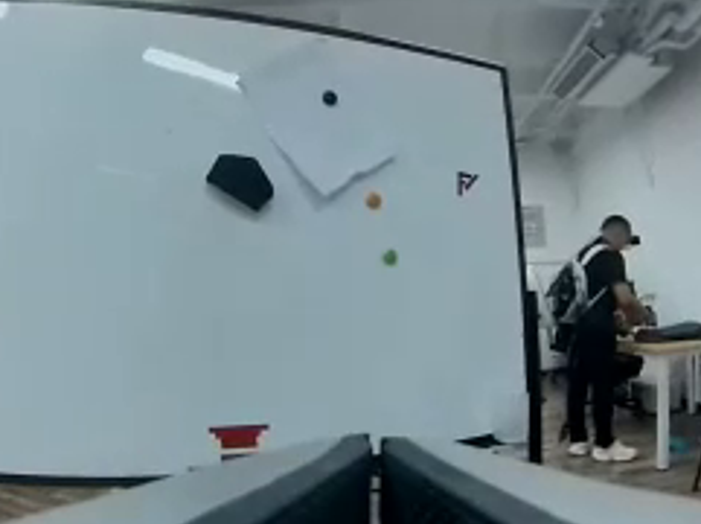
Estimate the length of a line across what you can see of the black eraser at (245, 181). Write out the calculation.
Actual size ≈ 12.4 cm
Edges: (214, 160), (272, 199)
Apparent size = √((272 − 214)² + (199 − 160)²) = 70 px
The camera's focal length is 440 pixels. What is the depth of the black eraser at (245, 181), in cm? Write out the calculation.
Distance = focal length × actual size / apparent size = 440 × 12.4 / 70 = 77.9 cm
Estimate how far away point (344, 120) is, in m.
0.892
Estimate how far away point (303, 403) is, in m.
0.761
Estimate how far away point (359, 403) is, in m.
0.800
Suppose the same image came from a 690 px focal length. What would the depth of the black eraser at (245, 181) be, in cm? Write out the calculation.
Distance = focal length × actual size / apparent size = 690 × 12.4 / 70 = 122.2 cm
